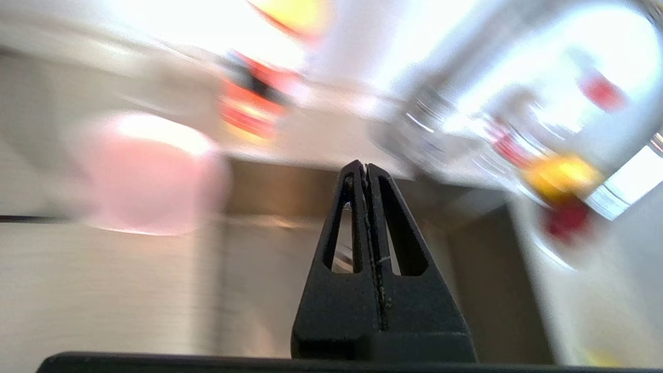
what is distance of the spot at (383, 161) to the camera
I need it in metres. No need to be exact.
0.57 m
